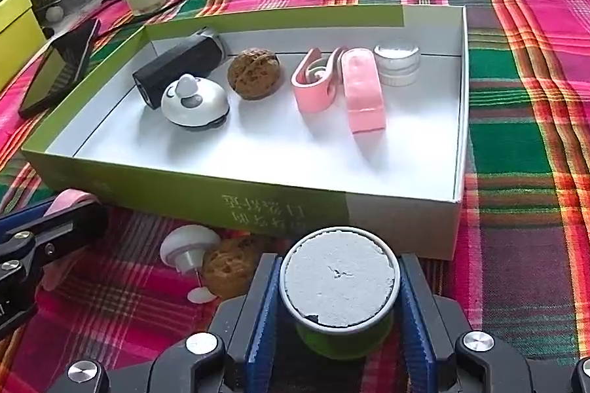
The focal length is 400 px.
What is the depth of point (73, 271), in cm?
16.9
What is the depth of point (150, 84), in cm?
23.6
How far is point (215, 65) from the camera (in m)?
0.268
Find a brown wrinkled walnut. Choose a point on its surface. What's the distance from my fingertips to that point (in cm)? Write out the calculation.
Where the fingertips would meet: pixel (337, 276), depth ≈ 12.9 cm
Brown wrinkled walnut: pixel (255, 73), depth ≈ 22.2 cm
Ahead = object depth − fingertip depth = 22.2 − 12.9 = 9.3 cm
Right of the fingertips ≈ -4.6 cm
Down from the fingertips ≈ -8.9 cm
Straight-line distance = √(ahead² + right² + down²) = √(9.3² + (-4.6)² + (-8.9)²) = 13.7 cm
